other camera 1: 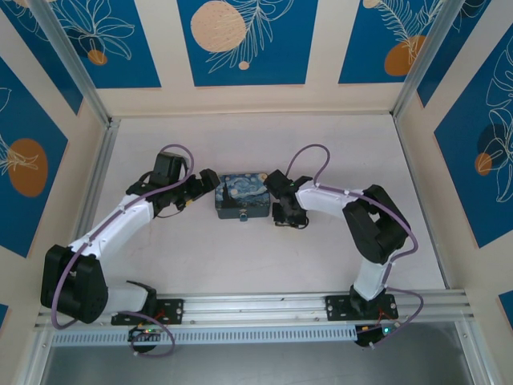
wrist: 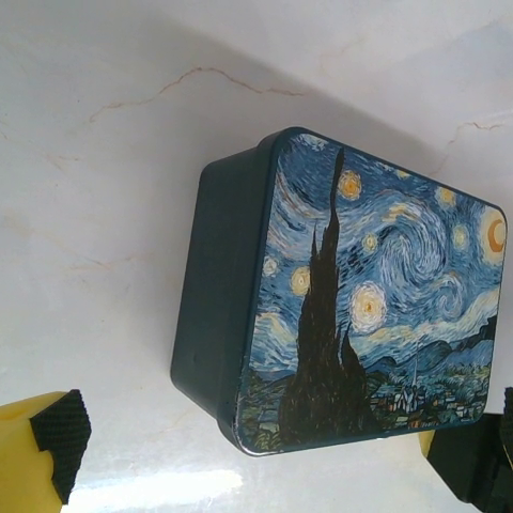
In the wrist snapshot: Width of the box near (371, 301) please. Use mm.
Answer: 126 mm
